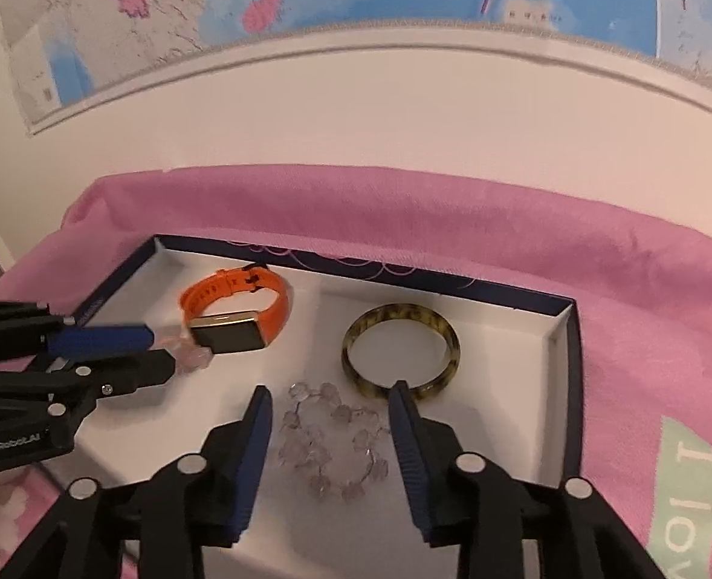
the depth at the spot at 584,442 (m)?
0.115 m

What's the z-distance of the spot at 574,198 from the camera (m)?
0.226 m

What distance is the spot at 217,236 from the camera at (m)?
0.249 m

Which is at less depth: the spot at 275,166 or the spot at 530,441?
the spot at 530,441

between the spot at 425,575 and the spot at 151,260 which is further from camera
the spot at 151,260

